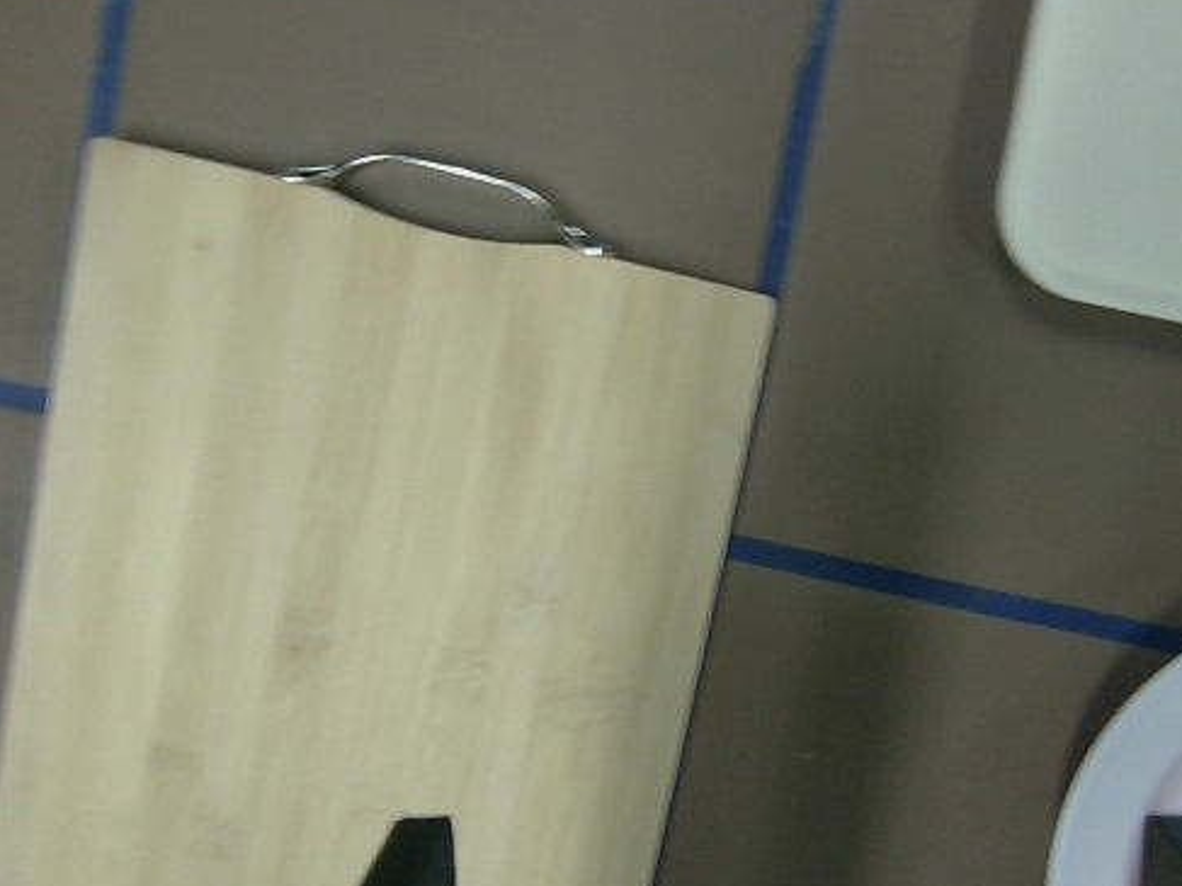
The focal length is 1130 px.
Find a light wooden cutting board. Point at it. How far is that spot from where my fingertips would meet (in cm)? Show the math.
Where the fingertips would meet: at (788, 845), depth: about 16.0 cm
Light wooden cutting board: at (389, 486), depth: about 40.9 cm
Ahead = object depth - fingertip depth = 40.9 - 16.0 = 24.9 cm
Right of the fingertips: about -12.5 cm
Down from the fingertips: about -4.1 cm
Distance = sqrt(ahead^2 + right^2 + down^2) = sqrt(24.9^2 + (-12.5)^2 + (-4.1)^2) = 28.2 cm
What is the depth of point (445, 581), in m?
0.413
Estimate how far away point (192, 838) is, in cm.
41.9
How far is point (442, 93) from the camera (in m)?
0.402
